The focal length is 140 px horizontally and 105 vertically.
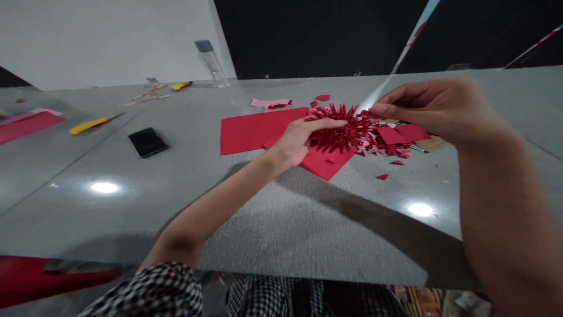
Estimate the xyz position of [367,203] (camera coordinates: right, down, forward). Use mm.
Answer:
(163, 114, 269)

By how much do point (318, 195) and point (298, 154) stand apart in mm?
149

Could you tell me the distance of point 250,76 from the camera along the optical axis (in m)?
0.698

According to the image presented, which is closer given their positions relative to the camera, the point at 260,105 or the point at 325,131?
the point at 325,131

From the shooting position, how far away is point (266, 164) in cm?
18.4

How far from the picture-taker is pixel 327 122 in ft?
0.575

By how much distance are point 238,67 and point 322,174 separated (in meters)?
0.801

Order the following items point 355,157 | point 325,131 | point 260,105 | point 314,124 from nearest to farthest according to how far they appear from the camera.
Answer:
1. point 314,124
2. point 325,131
3. point 355,157
4. point 260,105

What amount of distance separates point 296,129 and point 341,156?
0.214 m

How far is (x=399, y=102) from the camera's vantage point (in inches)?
6.88

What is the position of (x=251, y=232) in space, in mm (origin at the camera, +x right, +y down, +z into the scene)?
(-59, 173, 247)

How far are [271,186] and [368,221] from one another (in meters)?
0.201

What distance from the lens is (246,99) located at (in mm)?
566

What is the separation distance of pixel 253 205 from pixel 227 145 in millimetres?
232

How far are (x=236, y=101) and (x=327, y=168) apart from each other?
510mm

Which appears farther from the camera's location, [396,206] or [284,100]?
[284,100]

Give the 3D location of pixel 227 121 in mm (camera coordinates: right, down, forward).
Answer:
(-200, -176, 481)

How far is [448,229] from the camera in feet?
0.769

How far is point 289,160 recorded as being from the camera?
0.613 feet

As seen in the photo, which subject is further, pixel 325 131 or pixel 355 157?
pixel 355 157

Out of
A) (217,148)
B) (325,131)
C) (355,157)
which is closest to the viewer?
(325,131)

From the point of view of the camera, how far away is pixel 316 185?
0.299 meters

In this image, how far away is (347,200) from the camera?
0.275 metres
